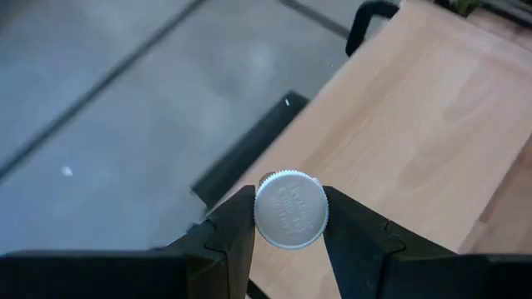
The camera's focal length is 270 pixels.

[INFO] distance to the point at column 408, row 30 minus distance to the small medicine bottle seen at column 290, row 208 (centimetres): 24
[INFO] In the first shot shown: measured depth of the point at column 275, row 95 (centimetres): 143
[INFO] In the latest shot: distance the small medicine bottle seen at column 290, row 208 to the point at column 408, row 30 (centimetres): 34
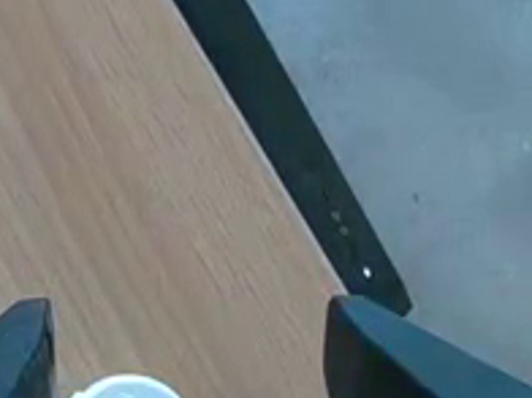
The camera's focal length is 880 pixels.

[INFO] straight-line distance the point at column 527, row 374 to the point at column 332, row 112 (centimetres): 47
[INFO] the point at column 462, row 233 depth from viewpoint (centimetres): 135
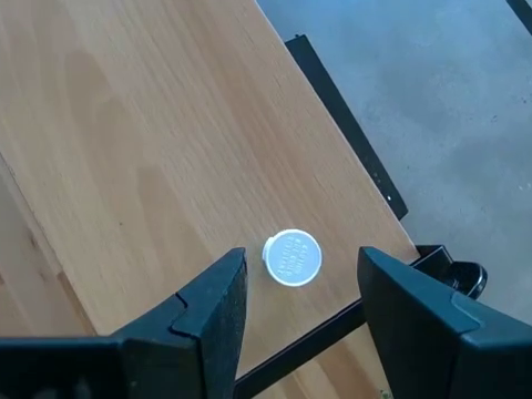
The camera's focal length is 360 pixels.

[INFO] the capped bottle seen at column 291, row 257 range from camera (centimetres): 17
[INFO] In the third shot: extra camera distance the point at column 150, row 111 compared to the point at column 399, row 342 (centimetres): 16
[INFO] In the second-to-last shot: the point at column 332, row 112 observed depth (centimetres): 133
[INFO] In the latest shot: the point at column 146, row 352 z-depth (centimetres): 4
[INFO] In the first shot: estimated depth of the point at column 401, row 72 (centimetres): 31
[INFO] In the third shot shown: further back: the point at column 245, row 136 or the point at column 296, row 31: point at column 296, row 31
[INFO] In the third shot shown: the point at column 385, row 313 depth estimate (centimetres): 9
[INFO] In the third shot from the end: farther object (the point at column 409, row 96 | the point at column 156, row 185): point at column 156, row 185
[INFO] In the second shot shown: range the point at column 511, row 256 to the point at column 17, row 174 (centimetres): 121
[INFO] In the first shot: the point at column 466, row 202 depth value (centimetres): 26
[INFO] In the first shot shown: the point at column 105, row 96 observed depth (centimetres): 153
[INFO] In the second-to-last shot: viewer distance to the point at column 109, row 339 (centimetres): 23
